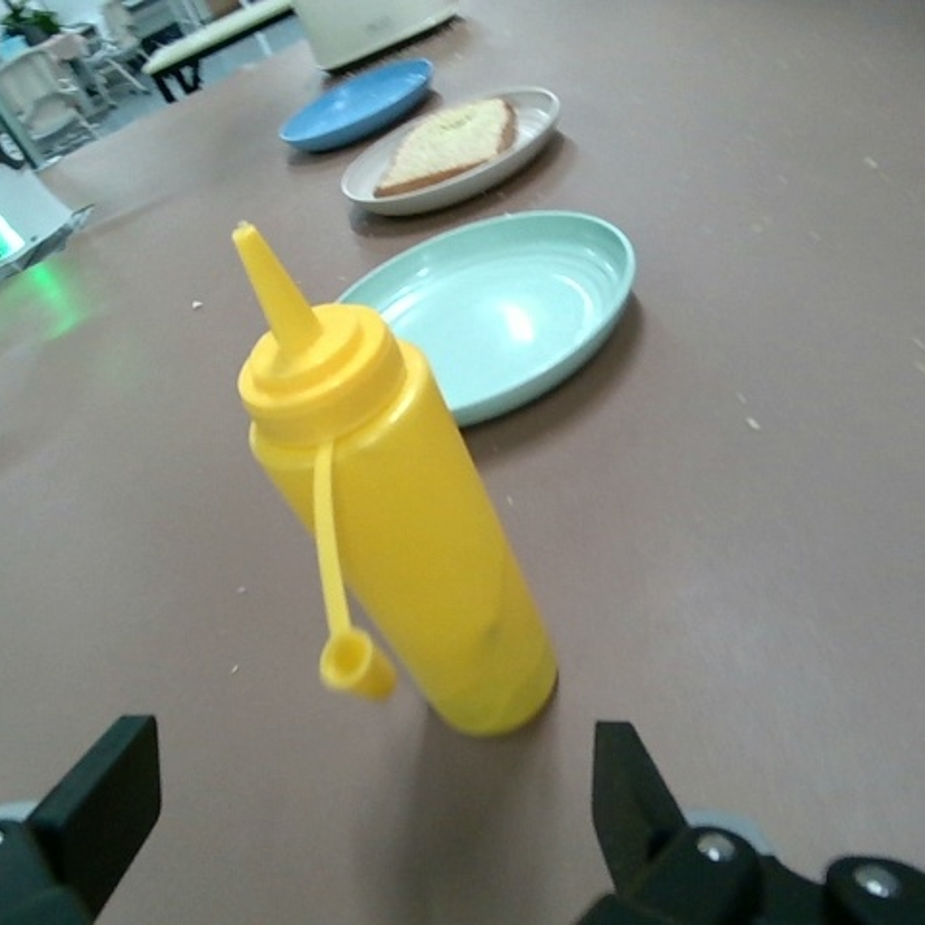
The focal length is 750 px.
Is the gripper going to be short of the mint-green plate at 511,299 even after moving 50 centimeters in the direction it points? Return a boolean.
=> false
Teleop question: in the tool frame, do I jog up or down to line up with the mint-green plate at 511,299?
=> up
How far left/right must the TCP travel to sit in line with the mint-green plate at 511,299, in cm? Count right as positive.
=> 6
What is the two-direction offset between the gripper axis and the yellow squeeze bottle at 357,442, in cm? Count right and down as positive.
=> (-1, -6)
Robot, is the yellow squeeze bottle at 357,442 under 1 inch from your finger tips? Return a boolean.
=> false
